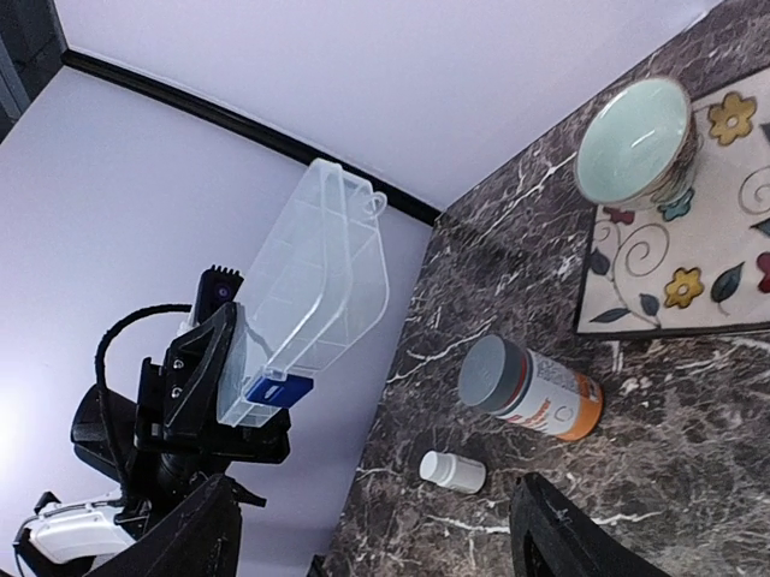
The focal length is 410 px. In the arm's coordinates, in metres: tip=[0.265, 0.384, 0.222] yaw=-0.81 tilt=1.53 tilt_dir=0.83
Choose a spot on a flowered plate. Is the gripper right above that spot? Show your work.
Flowered plate: pixel (677, 269)
Where the gripper would land: (711, 543)
Error right in the image ≈ 0.090 m (measured parallel to the ground, though from here the point appears left of the landing spot)
Error up in the image ≈ 0.164 m
Image right, in the arm's axes = (cos(yaw), sin(yaw)) = (cos(-0.81), sin(-0.81)) = (0.689, -0.724)
Image up, in the arm's axes = (-sin(yaw), cos(yaw)) = (0.724, 0.689)
Move = error right × image right + error up × image up = 0.090 × (0.689, -0.724) + 0.164 × (0.724, 0.689) = (0.181, 0.048) m
New position = tip + move = (0.265, 0.384) + (0.181, 0.048) = (0.446, 0.432) m
Distance to move = √(0.181² + 0.048²) = 0.187 m
Lined up (within 0.02 m)? 0.187 ≥ 0.02, so no
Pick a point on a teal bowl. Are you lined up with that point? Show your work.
Teal bowl: pixel (634, 162)
Where the gripper would land: (711, 543)
Error right in the image ≈ 0.139 m (measured parallel to the ground, though from here the point appears left of the landing spot)
Error up in the image ≈ 0.243 m
Image right, in the arm's axes = (cos(yaw), sin(yaw)) = (cos(-0.81), sin(-0.81)) = (0.689, -0.724)
Image up, in the arm's axes = (-sin(yaw), cos(yaw)) = (0.724, 0.689)
Move = error right × image right + error up × image up = 0.139 × (0.689, -0.724) + 0.243 × (0.724, 0.689) = (0.272, 0.067) m
New position = tip + move = (0.265, 0.384) + (0.272, 0.067) = (0.537, 0.451) m
Distance to move = √(0.272² + 0.067²) = 0.280 m
Lined up (within 0.02 m)? 0.280 ≥ 0.02, so no
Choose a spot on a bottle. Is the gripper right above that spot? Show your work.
Bottle: pixel (509, 381)
Where the gripper would land: (711, 543)
Error right in the image ≈ -0.031 m
Error up in the image ≈ 0.129 m
Image right, in the arm's axes = (cos(yaw), sin(yaw)) = (cos(-0.81), sin(-0.81)) = (0.689, -0.724)
Image up, in the arm's axes = (-sin(yaw), cos(yaw)) = (0.724, 0.689)
Move = error right × image right + error up × image up = -0.031 × (0.689, -0.724) + 0.129 × (0.724, 0.689) = (0.072, 0.111) m
New position = tip + move = (0.265, 0.384) + (0.072, 0.111) = (0.337, 0.495) m
Distance to move = √(0.072² + 0.111²) = 0.132 m
Lined up (within 0.02 m)? 0.132 ≥ 0.02, so no
